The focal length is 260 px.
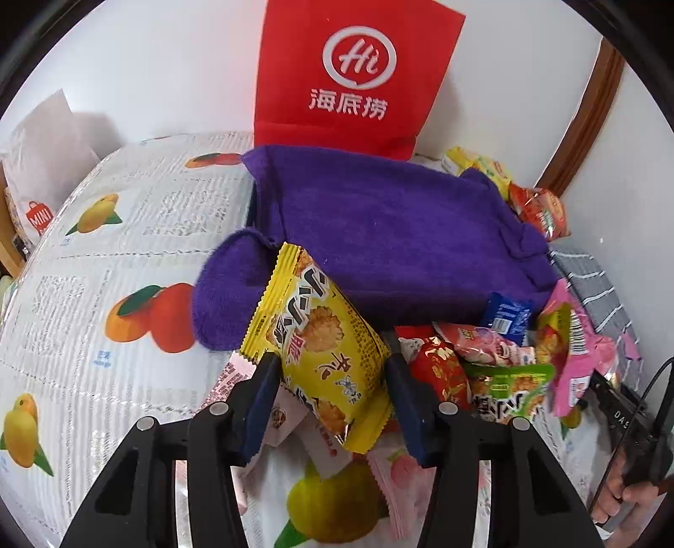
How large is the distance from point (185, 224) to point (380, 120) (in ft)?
0.852

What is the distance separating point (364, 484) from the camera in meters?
0.113

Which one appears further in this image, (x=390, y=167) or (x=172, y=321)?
(x=390, y=167)

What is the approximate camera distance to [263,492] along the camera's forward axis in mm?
101

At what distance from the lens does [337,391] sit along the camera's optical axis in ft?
0.321

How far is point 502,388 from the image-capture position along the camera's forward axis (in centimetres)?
12.8

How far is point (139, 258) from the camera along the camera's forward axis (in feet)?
0.558

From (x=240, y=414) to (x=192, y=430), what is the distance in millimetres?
17

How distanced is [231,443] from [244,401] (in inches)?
0.66

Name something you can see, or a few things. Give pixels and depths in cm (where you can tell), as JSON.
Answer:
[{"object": "purple towel", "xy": [379, 236], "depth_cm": 23.0}, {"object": "fruit-print tablecloth", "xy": [105, 253]}, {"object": "yellow rice-cracker packet", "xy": [324, 337], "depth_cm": 10.2}, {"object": "red paper bag", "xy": [350, 72], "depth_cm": 21.5}]

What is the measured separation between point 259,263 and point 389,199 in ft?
0.615

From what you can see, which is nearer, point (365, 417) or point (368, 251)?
point (365, 417)

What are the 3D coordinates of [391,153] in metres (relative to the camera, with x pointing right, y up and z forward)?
(0.084, 0.196, 0.321)

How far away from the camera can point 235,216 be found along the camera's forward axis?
0.216 metres

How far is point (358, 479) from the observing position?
0.114 m

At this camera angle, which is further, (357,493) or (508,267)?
(508,267)

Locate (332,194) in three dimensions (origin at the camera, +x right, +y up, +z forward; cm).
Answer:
(0.1, 10.4, 25.8)

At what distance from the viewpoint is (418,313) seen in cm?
15.8
